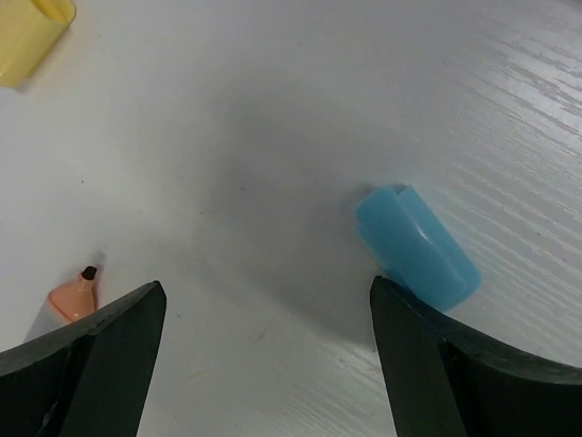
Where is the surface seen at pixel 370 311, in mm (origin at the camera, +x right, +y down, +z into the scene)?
(29, 33, 150)

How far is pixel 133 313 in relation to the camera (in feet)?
0.382

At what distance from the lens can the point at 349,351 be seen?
0.155 metres

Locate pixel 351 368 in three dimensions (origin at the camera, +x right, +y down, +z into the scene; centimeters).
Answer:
(2.3, 5.7, 15.6)

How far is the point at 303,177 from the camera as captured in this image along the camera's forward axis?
0.150 meters

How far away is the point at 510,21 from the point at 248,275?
0.119 meters

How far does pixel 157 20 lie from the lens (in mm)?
157

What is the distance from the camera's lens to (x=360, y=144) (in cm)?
14.2

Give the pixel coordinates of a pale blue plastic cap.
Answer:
[415,248]

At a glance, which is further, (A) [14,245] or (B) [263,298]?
(A) [14,245]

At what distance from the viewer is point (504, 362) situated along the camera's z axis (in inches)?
3.00

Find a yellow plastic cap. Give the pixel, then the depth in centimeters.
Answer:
(21, 31), 15.8 centimeters

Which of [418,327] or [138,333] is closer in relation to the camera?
[418,327]

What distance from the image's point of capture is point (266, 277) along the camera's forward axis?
0.161 metres

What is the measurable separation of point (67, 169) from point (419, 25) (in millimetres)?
151

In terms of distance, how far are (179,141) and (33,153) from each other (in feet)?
0.252

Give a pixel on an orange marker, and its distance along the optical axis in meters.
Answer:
(73,296), 0.186 meters

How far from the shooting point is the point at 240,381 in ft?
0.567

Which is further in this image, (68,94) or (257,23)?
(68,94)

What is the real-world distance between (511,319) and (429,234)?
0.134 ft
